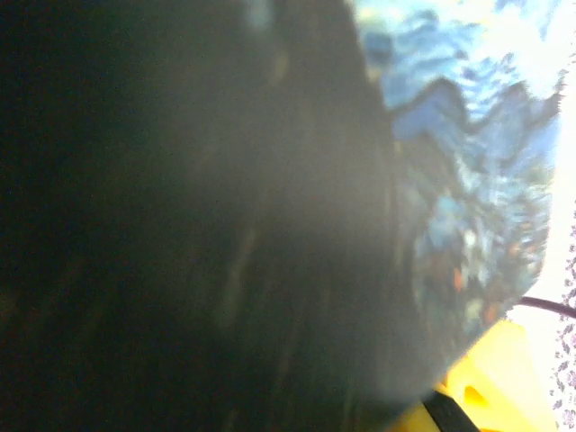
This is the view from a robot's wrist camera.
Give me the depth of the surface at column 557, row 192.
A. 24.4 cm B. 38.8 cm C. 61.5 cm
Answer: C
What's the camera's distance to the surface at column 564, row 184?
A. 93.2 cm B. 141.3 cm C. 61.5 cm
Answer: C
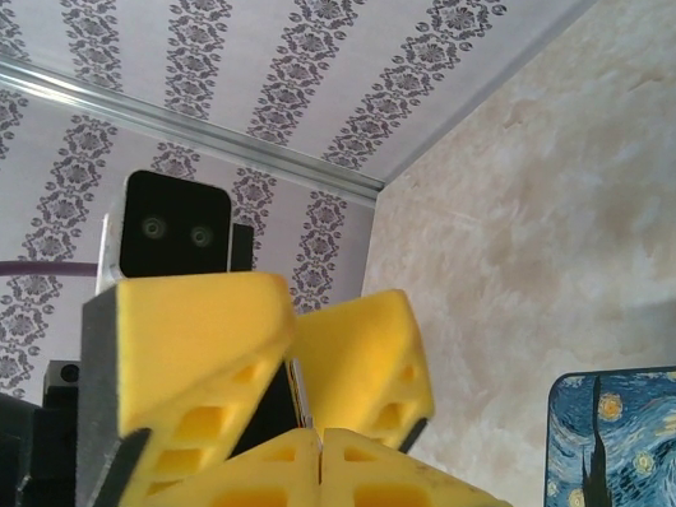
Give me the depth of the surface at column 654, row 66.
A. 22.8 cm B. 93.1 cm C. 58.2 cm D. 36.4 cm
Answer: D
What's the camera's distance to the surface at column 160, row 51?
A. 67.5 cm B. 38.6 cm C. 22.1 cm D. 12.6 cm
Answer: A
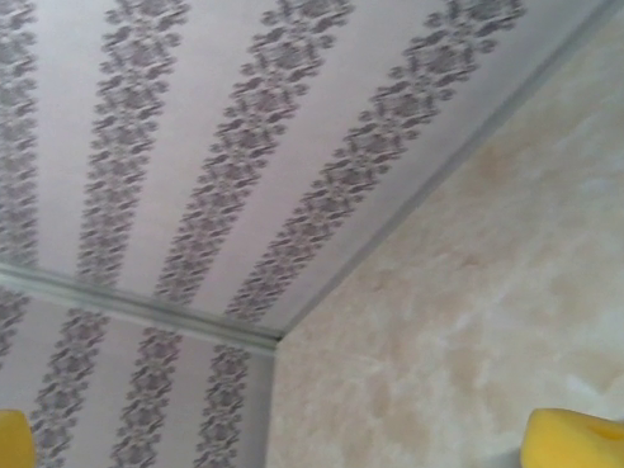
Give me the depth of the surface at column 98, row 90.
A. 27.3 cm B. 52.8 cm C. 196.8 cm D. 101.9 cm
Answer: B
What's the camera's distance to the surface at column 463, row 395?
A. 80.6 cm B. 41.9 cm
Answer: B
